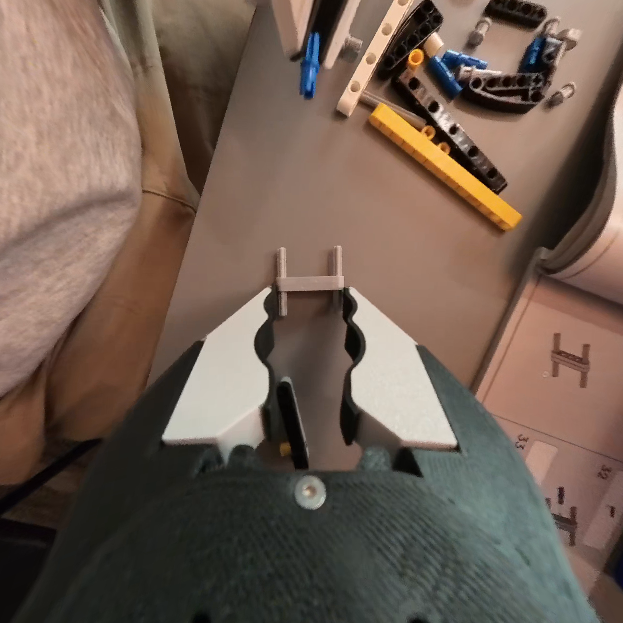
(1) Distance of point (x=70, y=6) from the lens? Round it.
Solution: The depth is 4 in.
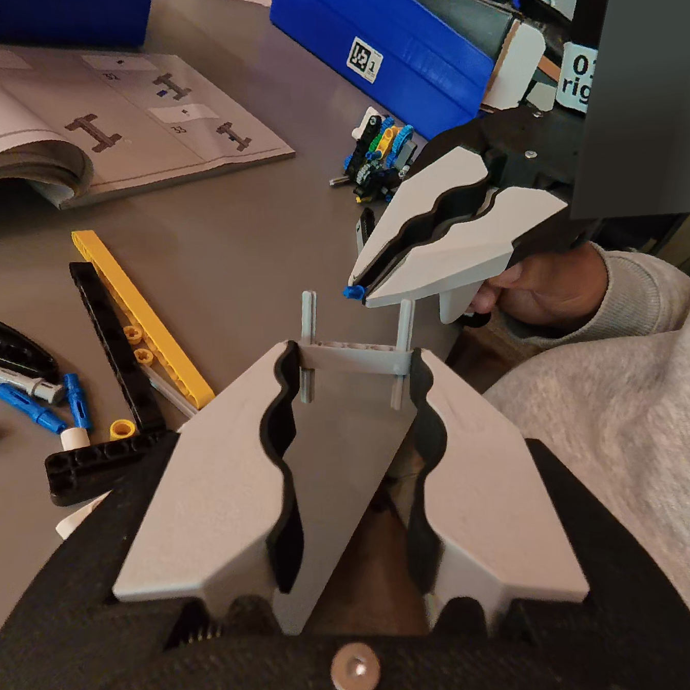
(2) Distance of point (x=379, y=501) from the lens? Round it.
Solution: The depth is 7 in.
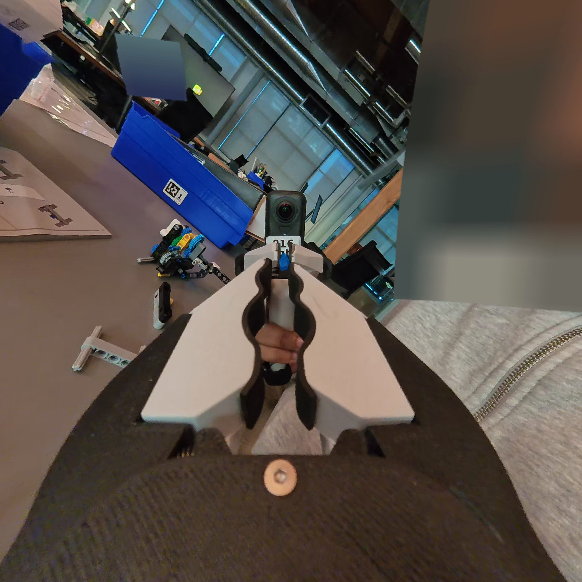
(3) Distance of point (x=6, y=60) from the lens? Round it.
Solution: The depth is 9 in.
